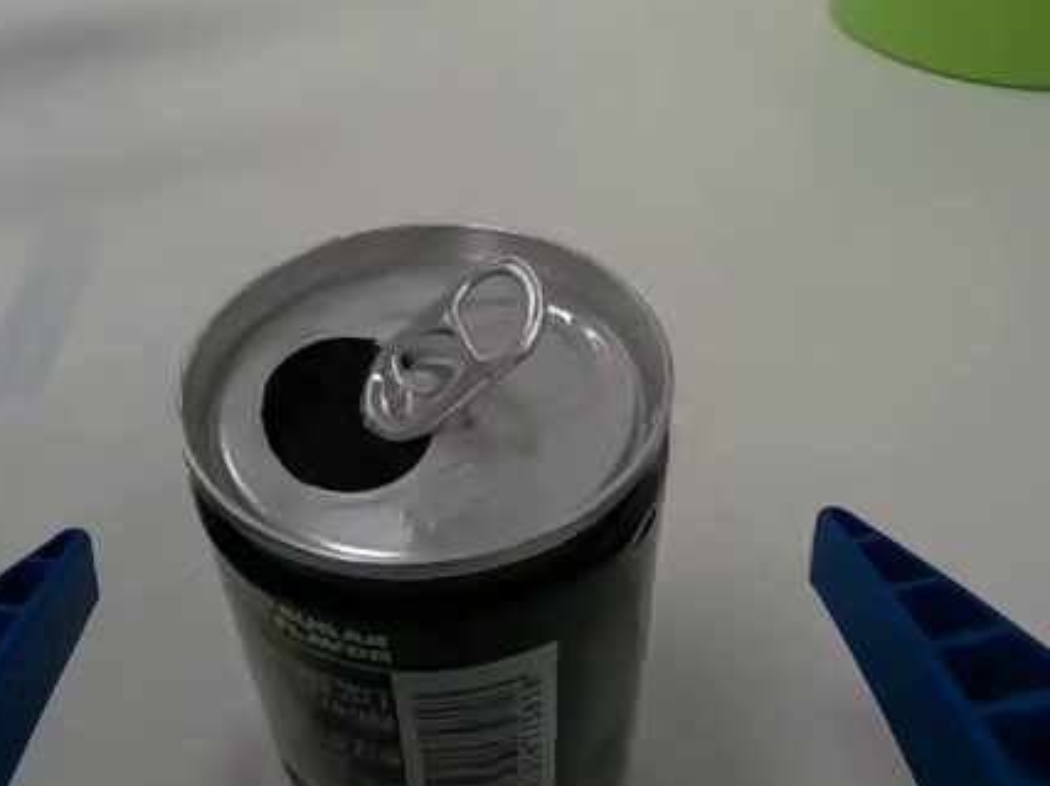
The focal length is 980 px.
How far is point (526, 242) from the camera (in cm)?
11.7
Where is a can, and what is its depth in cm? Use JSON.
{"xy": [435, 636], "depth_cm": 8.9}
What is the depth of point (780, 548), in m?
0.20
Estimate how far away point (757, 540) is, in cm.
20.6
